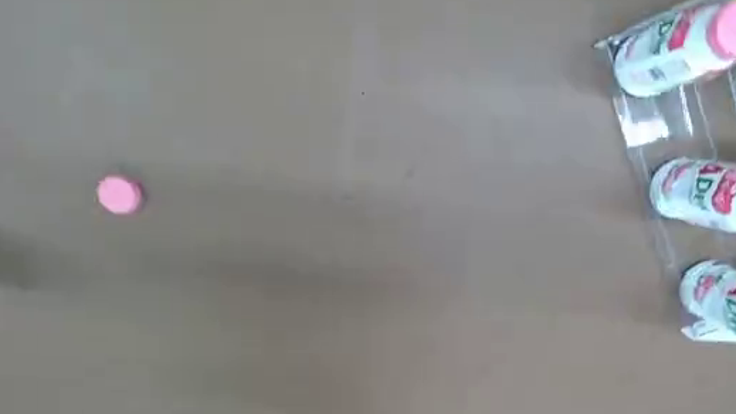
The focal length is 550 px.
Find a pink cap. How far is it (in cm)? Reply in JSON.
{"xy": [118, 196], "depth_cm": 58.2}
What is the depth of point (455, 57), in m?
0.58
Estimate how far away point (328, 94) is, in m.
0.58
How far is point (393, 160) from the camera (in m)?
0.60
